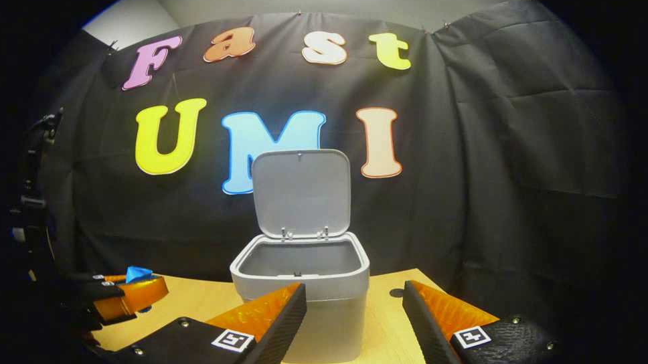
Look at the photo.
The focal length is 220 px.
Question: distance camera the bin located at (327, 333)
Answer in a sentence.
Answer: The distance between the lens and the bin located at (327, 333) is 0.242m.

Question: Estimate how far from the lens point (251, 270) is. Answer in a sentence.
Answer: By my estimate, point (251, 270) is 0.316m from the camera.

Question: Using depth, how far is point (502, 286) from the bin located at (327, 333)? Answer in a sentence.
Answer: Between point (502, 286) and the bin located at (327, 333), the distance is 0.794m.

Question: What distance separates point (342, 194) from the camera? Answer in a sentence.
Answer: The distance from the camera to point (342, 194) comes out to 0.421m.

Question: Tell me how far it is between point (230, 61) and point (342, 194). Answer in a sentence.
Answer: The straight-line distance between point (230, 61) and point (342, 194) is 0.732m.

